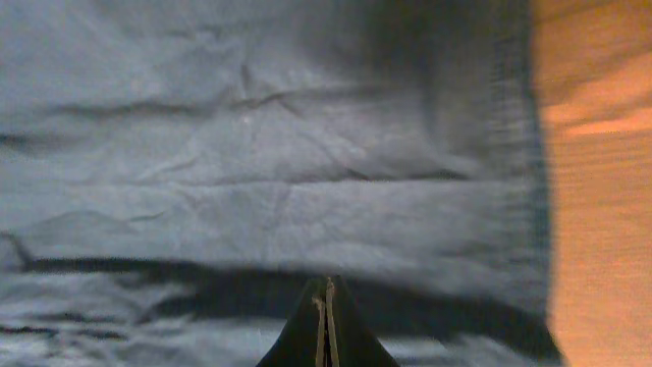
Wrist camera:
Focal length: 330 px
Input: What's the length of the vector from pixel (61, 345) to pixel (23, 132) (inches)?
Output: About 5.8 in, straight-line.
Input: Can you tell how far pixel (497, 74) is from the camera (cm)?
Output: Looks like 15.2 cm.
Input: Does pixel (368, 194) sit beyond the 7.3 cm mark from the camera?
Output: Yes
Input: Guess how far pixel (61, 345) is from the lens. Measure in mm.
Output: The camera is 226 mm from pixel (61, 345).
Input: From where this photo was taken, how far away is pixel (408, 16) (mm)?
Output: Roughly 150 mm.
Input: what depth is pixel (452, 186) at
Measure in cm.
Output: It's 16.7 cm away.
